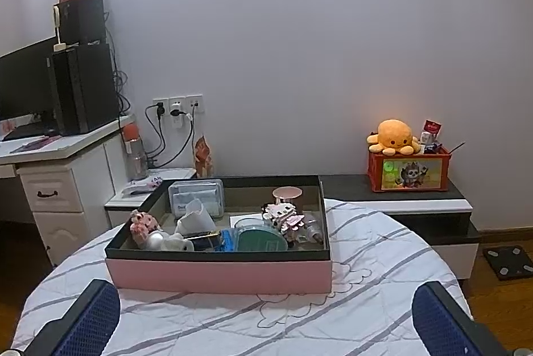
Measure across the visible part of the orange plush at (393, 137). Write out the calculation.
Real size ≈ 13.7 cm
Edges: (393, 119), (394, 154)
Size in the image = √((394 − 393)² + (154 − 119)²) = 35 px
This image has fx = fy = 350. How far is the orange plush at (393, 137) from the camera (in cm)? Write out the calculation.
Depth = focal length × real size / size in the image = 350 × 13.7 / 35 = 137.0 cm
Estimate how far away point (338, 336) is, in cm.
32.8
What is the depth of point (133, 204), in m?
1.358
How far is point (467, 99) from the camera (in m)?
1.378
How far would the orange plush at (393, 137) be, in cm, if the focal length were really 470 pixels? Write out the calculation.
Depth = focal length × real size / size in the image = 470 × 13.7 / 35 = 184.0 cm
